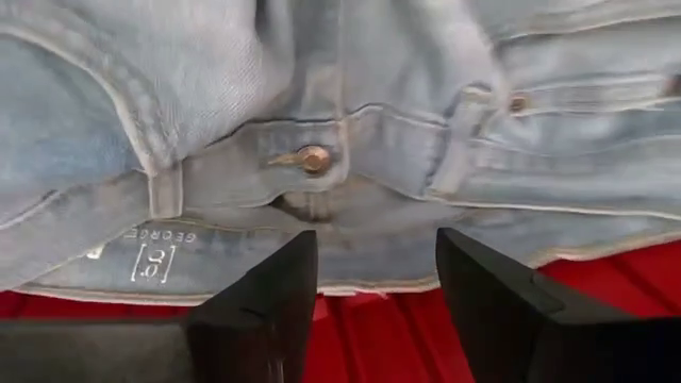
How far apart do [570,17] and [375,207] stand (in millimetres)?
117

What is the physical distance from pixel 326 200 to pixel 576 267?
0.379 ft

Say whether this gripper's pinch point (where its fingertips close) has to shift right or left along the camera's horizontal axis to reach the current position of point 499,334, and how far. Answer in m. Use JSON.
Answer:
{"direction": "right", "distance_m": 0.023}

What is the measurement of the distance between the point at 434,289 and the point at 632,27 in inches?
5.34

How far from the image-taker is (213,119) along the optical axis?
0.337 feet

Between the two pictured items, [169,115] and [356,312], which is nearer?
[169,115]

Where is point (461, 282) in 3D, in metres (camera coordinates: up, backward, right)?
(-0.023, -0.087, 0.031)

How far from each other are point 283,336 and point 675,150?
17.2cm

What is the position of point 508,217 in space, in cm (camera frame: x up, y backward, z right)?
(-1.2, -15.8, 7.8)

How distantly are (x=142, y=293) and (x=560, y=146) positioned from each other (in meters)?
0.191

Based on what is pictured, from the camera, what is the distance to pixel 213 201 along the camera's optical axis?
14.3 centimetres

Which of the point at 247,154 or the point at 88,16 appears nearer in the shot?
the point at 88,16

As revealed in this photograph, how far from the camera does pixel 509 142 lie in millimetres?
165

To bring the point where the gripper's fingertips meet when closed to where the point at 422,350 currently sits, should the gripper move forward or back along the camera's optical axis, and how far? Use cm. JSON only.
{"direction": "forward", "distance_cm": 3.6}

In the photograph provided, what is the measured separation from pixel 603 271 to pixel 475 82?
9.7 cm

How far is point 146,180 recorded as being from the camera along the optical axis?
11.6cm

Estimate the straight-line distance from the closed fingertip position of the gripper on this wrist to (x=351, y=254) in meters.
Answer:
0.053

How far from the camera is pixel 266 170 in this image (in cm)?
15.1

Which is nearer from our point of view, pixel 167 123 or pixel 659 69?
pixel 167 123

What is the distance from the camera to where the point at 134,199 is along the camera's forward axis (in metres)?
0.122

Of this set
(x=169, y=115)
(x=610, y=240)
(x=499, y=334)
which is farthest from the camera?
(x=610, y=240)

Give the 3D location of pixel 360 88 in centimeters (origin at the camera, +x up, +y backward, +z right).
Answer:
(4.6, -15.3, 1.0)

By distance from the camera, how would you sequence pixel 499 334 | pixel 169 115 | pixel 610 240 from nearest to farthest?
1. pixel 499 334
2. pixel 169 115
3. pixel 610 240

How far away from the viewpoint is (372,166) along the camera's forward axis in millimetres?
174

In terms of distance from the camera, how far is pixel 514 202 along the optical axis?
6.27 inches

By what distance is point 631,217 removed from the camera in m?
0.141

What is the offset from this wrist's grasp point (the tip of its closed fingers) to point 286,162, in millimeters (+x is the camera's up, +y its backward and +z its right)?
(32, -44, -33)
